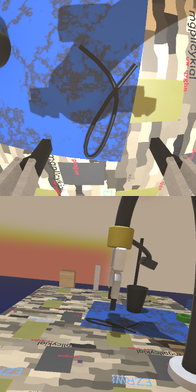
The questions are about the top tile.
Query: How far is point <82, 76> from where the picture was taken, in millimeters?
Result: 193 mm or so.
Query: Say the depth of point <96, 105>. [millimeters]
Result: That's 205 mm.
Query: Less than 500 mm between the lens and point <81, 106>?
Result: Yes.
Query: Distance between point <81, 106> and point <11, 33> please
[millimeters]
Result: Just about 157 mm.
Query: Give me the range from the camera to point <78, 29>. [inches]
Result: 6.9 in, roughly.
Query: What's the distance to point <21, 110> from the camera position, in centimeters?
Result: The depth is 20.9 cm.
